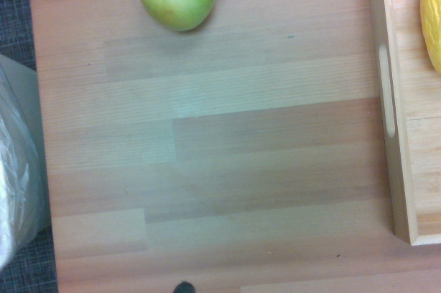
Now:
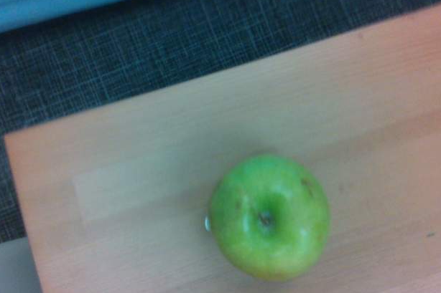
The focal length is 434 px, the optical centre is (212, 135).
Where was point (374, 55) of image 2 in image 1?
out of view
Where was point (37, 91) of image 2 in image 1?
hidden
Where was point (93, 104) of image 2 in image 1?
hidden
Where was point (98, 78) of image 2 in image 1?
hidden
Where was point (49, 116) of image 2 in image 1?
hidden
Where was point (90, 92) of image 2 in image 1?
hidden
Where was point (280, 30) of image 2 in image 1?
out of view
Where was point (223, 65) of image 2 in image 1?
hidden
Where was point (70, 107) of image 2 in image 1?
hidden
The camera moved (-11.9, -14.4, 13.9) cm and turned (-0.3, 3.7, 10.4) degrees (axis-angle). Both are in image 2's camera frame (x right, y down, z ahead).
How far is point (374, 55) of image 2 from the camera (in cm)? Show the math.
Same point in image 1: out of view, so can't triangulate
Depth by eye ≈ 32.4 cm
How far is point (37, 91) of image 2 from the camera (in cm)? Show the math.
Same point in image 1: hidden, so can't triangulate
Depth by eye ≈ 79.6 cm
